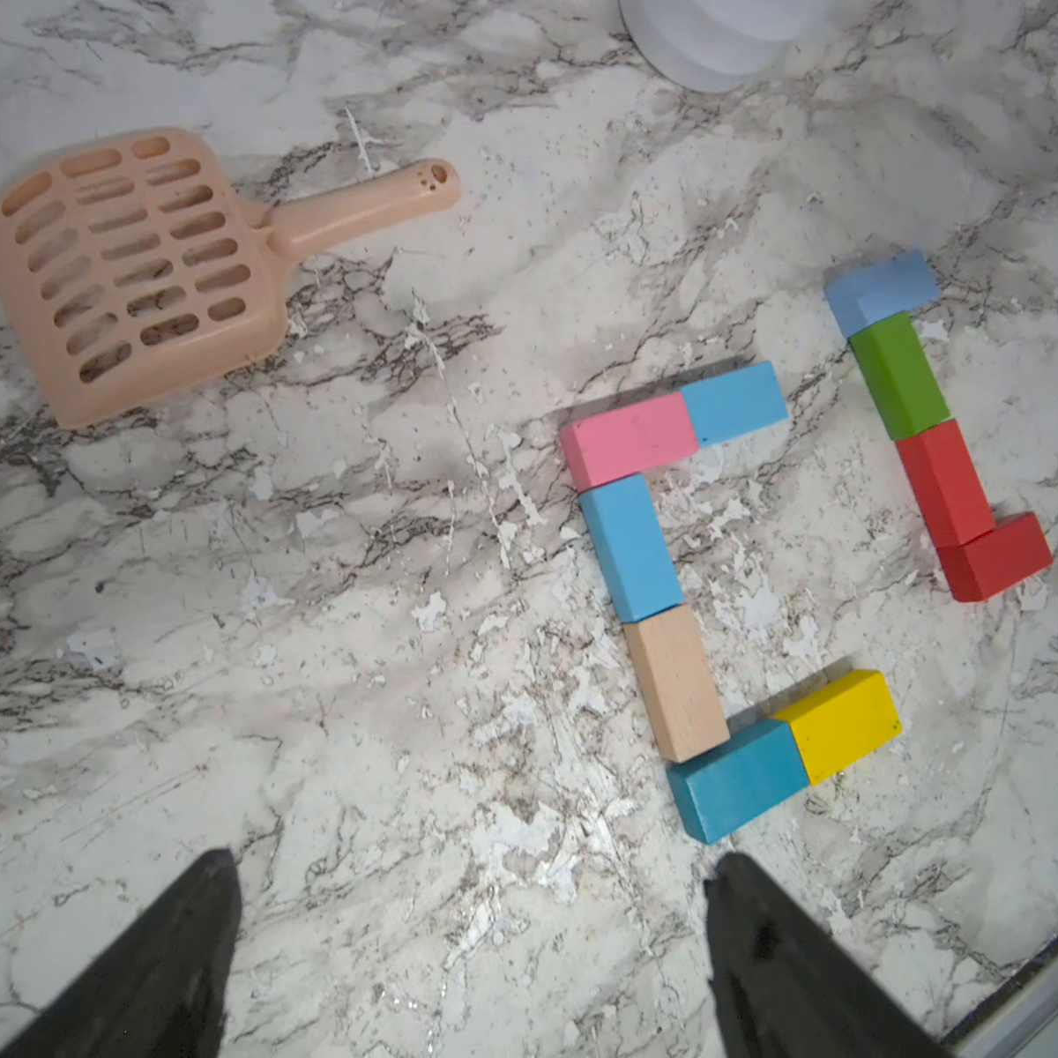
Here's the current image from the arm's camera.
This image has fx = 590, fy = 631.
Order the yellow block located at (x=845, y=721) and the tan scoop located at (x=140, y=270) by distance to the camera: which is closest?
The tan scoop is in front.
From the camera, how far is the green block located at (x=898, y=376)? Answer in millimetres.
That's 322 millimetres.
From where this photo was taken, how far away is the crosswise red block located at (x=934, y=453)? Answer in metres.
Approximately 0.32 metres.
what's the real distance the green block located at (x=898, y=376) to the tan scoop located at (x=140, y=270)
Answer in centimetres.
Around 37 centimetres.
